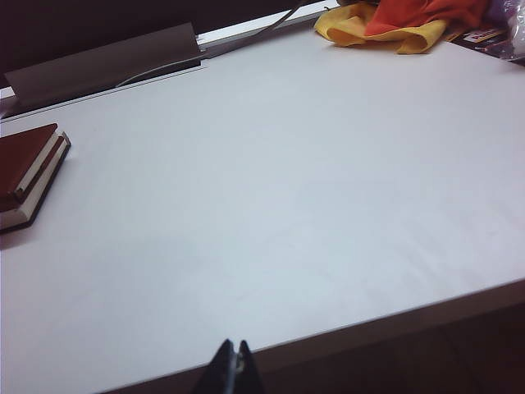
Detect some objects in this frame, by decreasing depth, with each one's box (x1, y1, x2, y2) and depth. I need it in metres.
- black cable: [116, 0, 307, 88], 0.711 m
- black monitor: [0, 0, 298, 87], 0.693 m
- yellow cloth: [314, 2, 448, 54], 0.602 m
- brown book: [0, 124, 59, 212], 0.416 m
- brown book: [0, 133, 71, 234], 0.373 m

